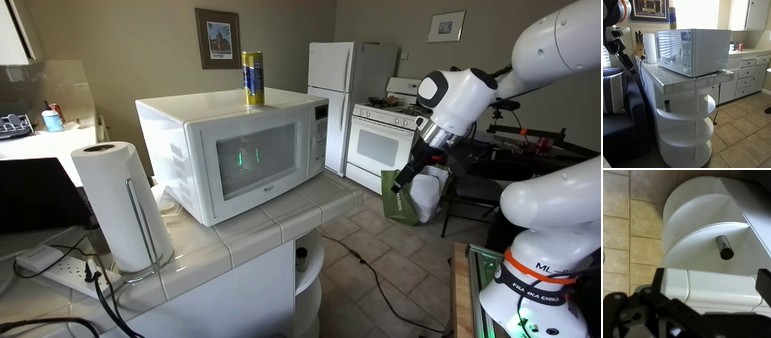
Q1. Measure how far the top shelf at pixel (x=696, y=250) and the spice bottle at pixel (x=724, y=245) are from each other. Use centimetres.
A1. 12.3 cm

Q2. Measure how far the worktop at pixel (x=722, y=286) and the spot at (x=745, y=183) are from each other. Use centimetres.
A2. 89.3 cm

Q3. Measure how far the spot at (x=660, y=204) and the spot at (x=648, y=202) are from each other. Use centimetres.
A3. 7.9 cm

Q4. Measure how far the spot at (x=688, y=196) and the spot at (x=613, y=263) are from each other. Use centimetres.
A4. 95.2 cm

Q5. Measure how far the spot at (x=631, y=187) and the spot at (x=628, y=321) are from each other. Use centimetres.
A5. 111.5 cm

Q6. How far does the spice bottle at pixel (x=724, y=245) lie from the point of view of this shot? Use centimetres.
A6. 60.5 cm

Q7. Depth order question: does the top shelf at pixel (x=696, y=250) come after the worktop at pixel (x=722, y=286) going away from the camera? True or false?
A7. True

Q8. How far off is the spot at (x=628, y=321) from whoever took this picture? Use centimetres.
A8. 11.1 cm

